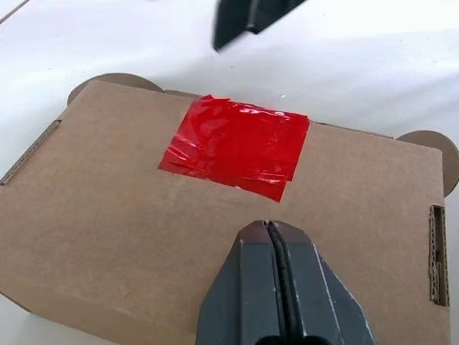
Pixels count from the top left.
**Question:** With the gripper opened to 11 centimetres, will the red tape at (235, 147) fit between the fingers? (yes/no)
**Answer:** Yes

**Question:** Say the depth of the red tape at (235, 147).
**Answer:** It's roughly 11.9 centimetres from the lens.

